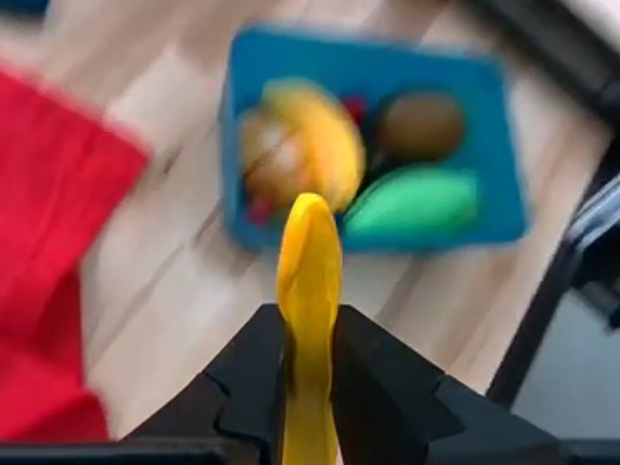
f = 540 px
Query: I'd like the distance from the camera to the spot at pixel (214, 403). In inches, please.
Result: 2.6 in from the camera.
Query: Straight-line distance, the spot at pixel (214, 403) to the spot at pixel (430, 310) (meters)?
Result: Estimated: 0.334 m.
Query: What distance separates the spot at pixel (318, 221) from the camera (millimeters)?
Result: It's 102 mm away.
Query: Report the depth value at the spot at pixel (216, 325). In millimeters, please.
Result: Close to 327 mm.
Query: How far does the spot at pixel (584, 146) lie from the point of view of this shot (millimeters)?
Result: I'd estimate 479 mm.
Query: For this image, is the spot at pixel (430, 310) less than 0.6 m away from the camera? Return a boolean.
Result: true
